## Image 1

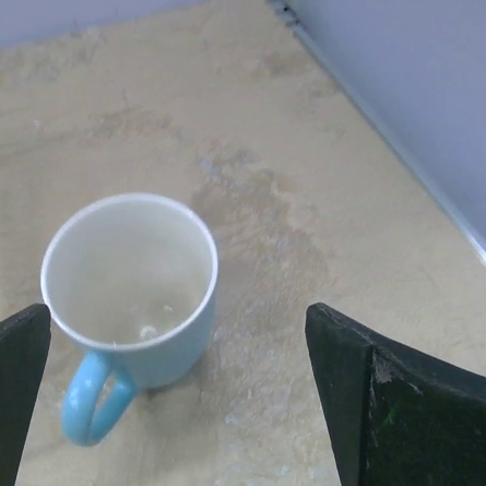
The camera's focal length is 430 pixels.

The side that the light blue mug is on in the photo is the left.
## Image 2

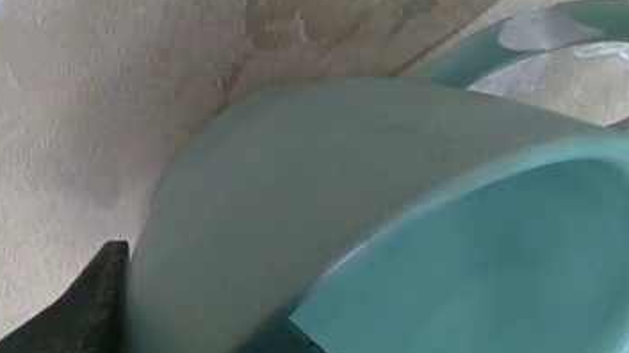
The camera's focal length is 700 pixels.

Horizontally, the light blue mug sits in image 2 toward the right.
